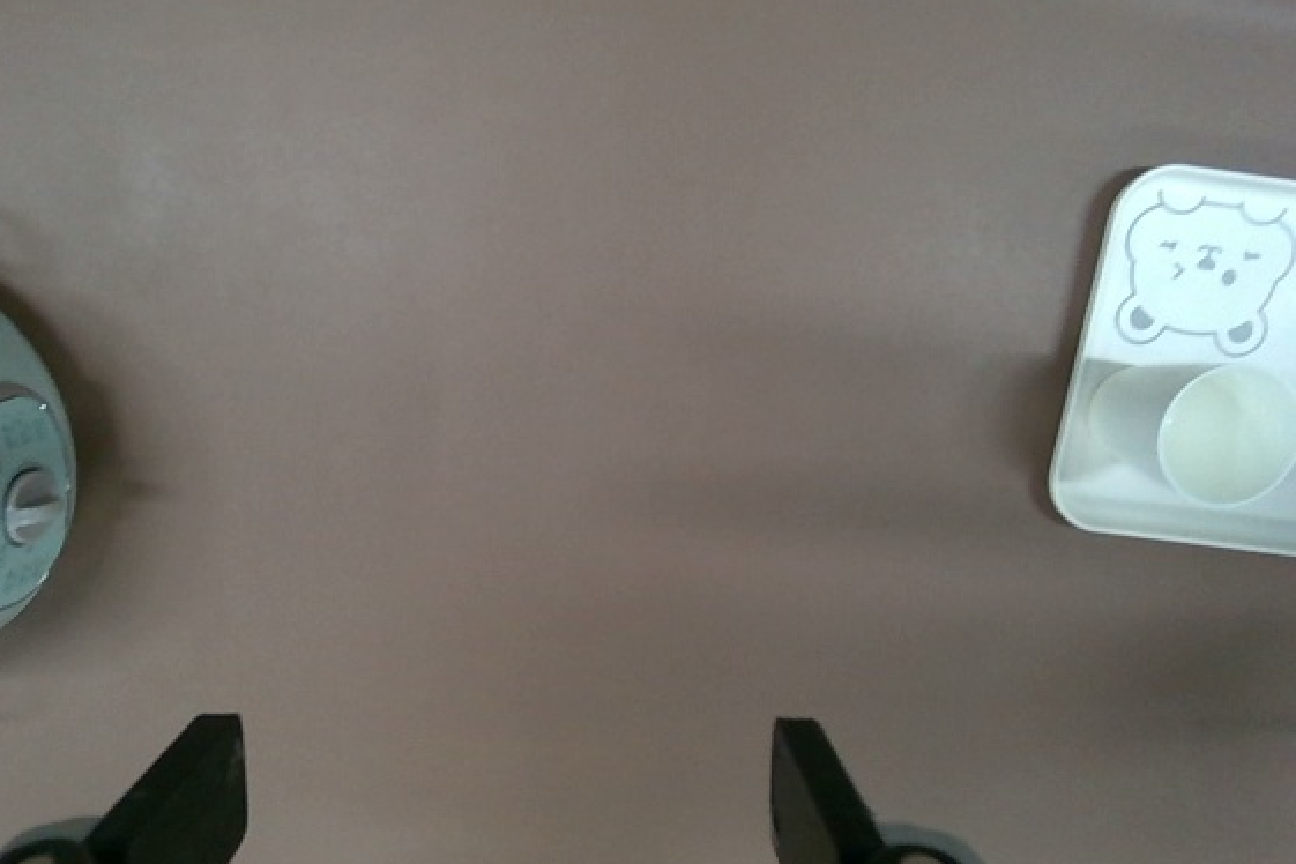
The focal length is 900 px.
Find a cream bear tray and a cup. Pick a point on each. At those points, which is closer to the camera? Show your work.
Cream bear tray: pixel (1195, 289), depth ≈ 53.0 cm
Cup: pixel (1200, 428), depth ≈ 46.3 cm
Depths: 46.3 < 53.0
Closer to the camera: cup
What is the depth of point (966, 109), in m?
0.515
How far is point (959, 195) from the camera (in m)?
0.523
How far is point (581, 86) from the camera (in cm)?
51.1
